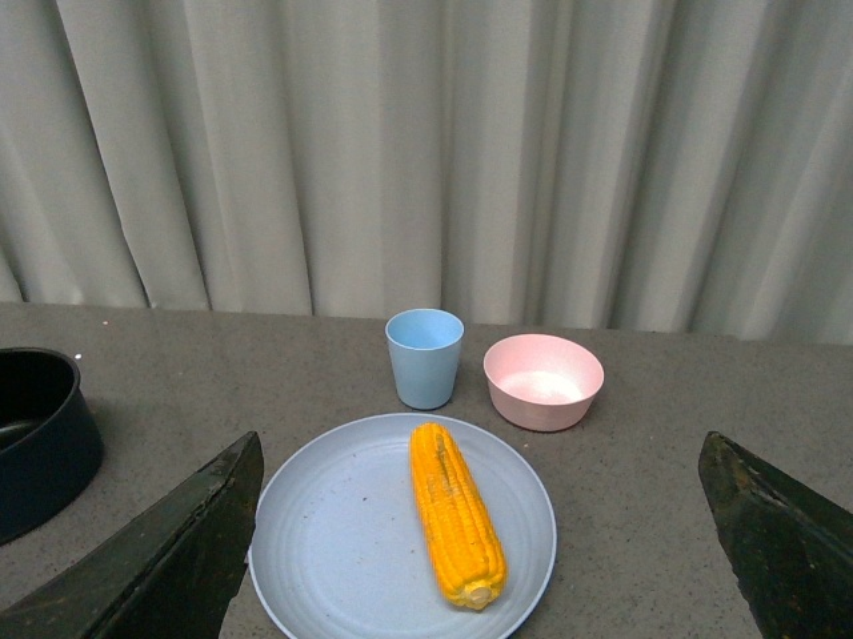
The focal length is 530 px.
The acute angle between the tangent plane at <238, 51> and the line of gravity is 4 deg.
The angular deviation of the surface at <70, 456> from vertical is 7 deg.
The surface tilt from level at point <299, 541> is 14 deg.
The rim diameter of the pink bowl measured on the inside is 11.4 centimetres.
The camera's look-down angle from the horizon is 30 deg.
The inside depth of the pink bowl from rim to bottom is 4.3 centimetres.
